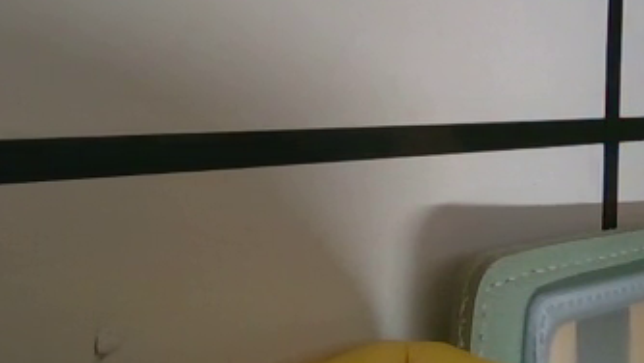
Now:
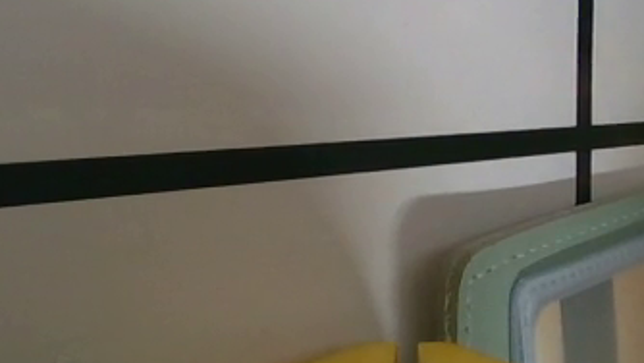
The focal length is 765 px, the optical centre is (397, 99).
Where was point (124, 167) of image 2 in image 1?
[166, 146]
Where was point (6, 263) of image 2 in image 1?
[52, 236]
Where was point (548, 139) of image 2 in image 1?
[576, 131]
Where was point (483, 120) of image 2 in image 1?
[512, 110]
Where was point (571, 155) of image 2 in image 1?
[599, 148]
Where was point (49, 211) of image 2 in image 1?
[93, 187]
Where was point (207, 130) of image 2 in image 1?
[245, 112]
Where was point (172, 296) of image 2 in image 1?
[210, 274]
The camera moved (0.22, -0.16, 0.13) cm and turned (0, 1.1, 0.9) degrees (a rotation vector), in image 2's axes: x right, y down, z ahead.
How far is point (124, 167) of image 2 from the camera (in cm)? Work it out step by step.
Same point in image 1: (166, 146)
Lens distortion: small
With the camera's turn undone = (166, 146) rotated by (0, -1.1, -0.9) degrees = (151, 150)
Parallax in x = 151 − 124 = 27 px
Pixels from centre = 151 − 397 = -246 px
Depth = (focal length × move right − pixels from centre × move ahead) / parallax = (765 × 0.22 − (-246) × 0.13) / 27 = (168.3 − (-31.98)) / 27 = 200.28 / 27 = 7.4 cm
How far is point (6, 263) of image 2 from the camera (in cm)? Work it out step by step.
Same point in image 1: (52, 236)
Lens distortion: small
With the camera's turn undone = (52, 236) rotated by (0, -1.1, -0.9) degrees = (36, 243)
Parallax in x = 36 − 6 = 30 px
Pixels from centre = 36 − 397 = -361 px
Depth = (focal length × move right − pixels from centre × move ahead) / parallax = (765 × 0.22 − (-361) × 0.13) / 30 = (168.3 − (-46.93)) / 30 = 215.23 / 30 = 7.2 cm
